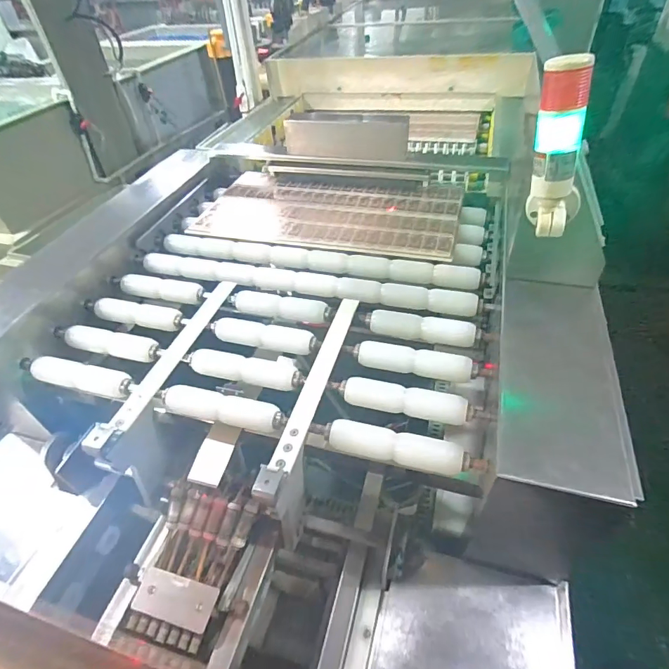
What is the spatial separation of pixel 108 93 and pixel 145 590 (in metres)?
2.348

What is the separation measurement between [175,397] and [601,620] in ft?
4.545

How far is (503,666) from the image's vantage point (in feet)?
1.839

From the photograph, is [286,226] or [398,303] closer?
[398,303]

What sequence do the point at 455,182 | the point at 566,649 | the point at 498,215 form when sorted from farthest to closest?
1. the point at 455,182
2. the point at 498,215
3. the point at 566,649

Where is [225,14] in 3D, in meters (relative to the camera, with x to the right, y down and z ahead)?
(-0.338, -0.996, 1.316)

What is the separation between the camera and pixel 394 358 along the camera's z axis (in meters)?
0.702

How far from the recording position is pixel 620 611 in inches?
47.81

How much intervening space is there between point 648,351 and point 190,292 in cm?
201.0

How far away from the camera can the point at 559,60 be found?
1.553 feet

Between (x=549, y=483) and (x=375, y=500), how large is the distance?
0.333m

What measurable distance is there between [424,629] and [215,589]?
303 mm

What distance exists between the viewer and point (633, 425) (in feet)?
6.032

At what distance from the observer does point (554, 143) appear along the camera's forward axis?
20.30 inches

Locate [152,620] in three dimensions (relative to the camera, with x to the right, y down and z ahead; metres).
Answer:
(-0.259, 0.408, 0.603)

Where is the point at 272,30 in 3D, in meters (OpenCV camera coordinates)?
(-0.233, -1.137, 1.582)

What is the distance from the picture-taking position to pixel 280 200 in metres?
1.077

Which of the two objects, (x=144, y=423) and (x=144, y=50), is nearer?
(x=144, y=423)

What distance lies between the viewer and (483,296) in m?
0.799

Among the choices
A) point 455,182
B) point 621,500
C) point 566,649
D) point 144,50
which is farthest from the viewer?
point 144,50

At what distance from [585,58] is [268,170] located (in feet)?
2.805

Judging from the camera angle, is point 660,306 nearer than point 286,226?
No

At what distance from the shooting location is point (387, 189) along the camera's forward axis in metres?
1.077
